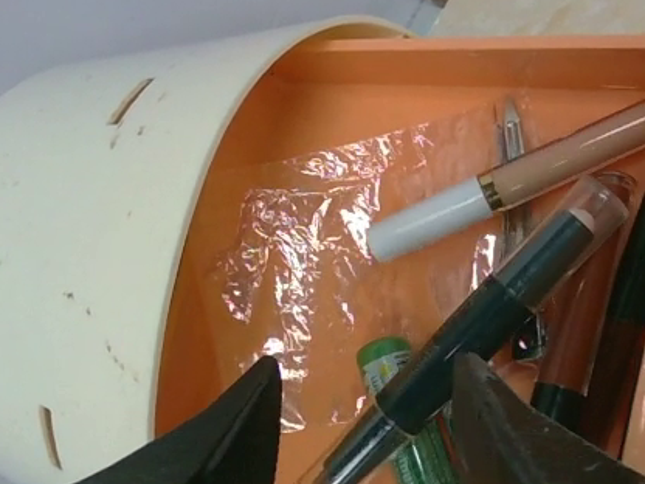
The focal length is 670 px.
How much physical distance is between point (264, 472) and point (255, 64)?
0.129 meters

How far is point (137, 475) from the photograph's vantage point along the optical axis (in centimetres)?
8.2

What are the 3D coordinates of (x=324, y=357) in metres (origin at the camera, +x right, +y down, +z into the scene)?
(0.001, 0.040, 0.228)

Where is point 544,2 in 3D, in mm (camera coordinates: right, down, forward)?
(140, -150, 419)

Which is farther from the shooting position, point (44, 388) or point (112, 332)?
point (44, 388)

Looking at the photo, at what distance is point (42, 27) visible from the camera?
338 millimetres

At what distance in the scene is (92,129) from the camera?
0.235m

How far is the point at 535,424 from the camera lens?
9.8cm

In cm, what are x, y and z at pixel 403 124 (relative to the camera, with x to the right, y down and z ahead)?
(2.9, -4.1, 23.5)

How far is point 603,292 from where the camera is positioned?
178 mm

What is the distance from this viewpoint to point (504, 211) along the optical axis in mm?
204

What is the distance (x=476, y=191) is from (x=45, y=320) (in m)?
0.142

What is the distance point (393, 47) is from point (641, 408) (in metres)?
0.142

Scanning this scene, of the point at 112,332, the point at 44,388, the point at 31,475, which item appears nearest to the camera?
the point at 112,332

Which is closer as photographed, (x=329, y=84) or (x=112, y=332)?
(x=112, y=332)

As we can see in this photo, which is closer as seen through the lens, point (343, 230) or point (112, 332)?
point (112, 332)

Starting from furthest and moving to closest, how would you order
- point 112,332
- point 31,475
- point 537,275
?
point 31,475, point 112,332, point 537,275

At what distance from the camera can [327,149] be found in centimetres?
24.4

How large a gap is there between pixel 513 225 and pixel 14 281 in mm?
167

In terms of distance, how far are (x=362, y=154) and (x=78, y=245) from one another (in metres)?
0.099

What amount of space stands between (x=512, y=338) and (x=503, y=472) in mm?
96

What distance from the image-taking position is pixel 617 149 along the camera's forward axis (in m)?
0.185

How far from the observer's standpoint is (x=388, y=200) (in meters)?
0.231
